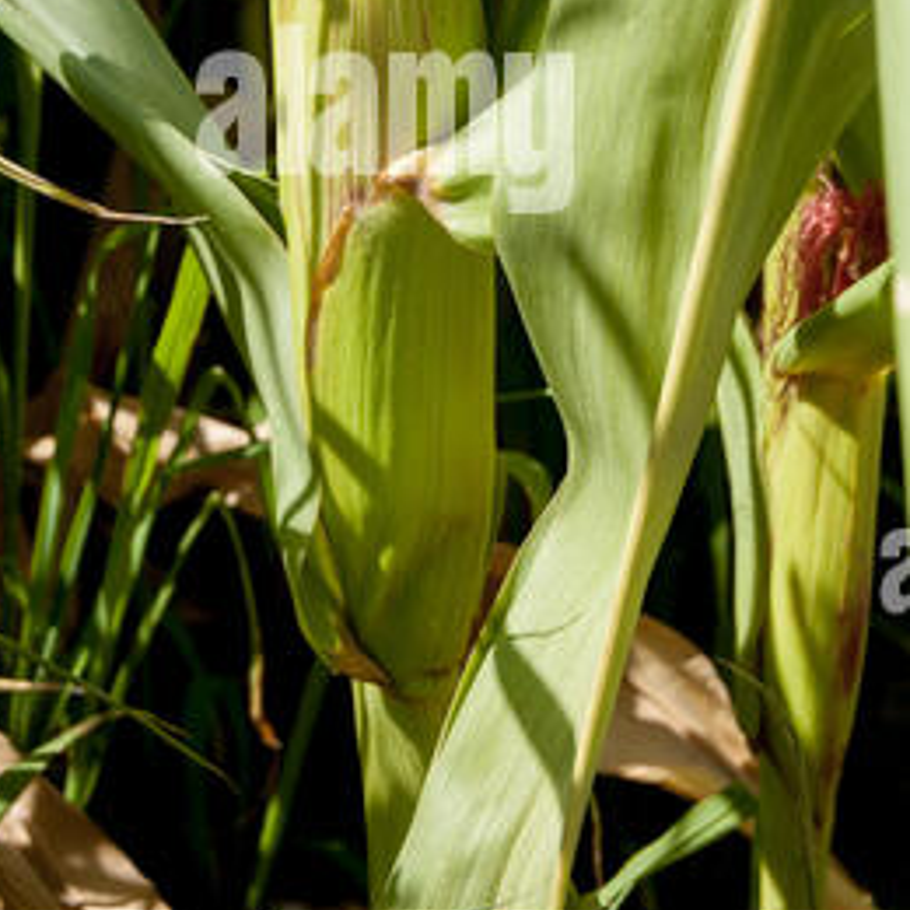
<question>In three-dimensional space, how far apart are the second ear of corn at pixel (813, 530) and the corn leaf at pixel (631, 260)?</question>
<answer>~16.4 centimeters.</answer>
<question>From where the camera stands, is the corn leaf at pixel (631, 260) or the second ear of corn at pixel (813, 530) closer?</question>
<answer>The corn leaf.</answer>
